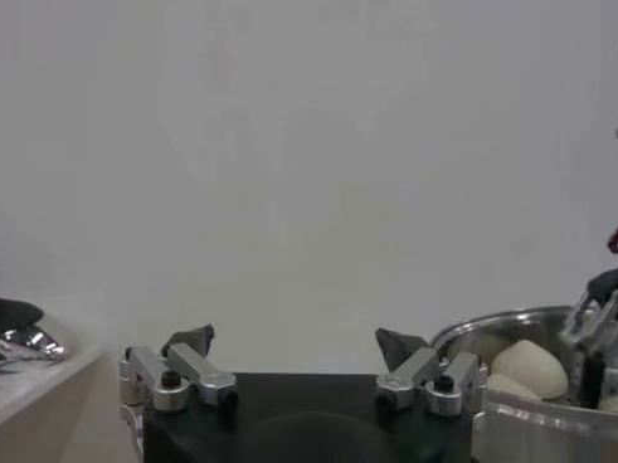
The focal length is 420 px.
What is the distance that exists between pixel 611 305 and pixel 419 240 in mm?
376

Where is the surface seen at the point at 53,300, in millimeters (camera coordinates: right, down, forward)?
(-443, 119, 684)

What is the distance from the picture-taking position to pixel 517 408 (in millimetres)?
310

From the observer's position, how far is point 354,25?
2.130 feet

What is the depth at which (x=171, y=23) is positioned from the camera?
25.71 inches

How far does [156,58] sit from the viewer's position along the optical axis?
65.7 centimetres

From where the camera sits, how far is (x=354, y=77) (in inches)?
25.76

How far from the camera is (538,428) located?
0.30 meters

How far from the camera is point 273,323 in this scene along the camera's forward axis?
26.66 inches

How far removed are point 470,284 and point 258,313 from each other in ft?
1.12

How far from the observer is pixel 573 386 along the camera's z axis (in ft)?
1.54

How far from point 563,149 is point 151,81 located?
2.172 ft

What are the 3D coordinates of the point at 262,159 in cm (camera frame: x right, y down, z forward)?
(-7.6, -11.6, 66.3)

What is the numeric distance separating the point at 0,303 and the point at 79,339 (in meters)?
0.14

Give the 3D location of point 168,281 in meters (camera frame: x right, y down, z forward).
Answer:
(-0.236, 0.083, 0.676)

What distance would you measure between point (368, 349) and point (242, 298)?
22.0 centimetres

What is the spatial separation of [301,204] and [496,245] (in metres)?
0.31

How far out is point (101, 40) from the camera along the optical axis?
2.158 feet
